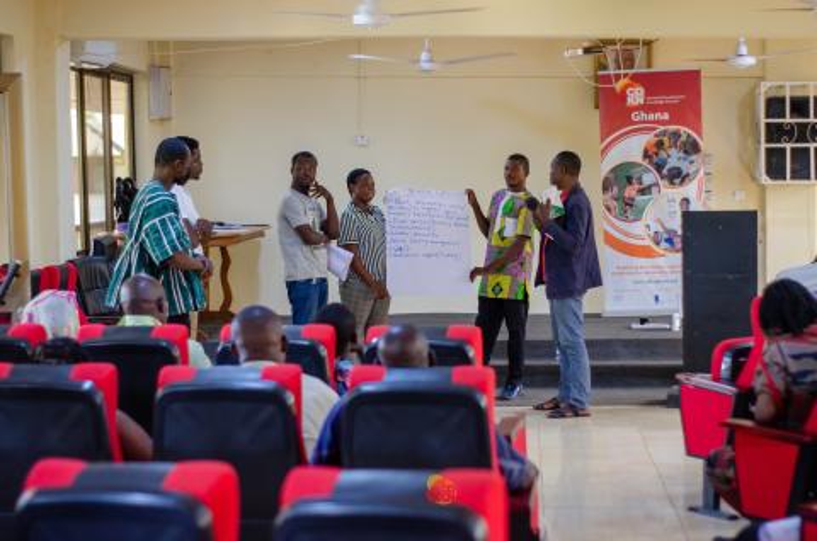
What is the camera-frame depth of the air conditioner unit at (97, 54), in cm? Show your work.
Edges: (71, 54), (117, 54)
True size across the line of sight ≈ 34.4 cm
Size in the image = 117 - 71 = 46 px
Focal length ≈ 1330 px
Distance from the camera = focal length × true size / size in the image = 1330 × 34.4 / 46 = 994.6 cm
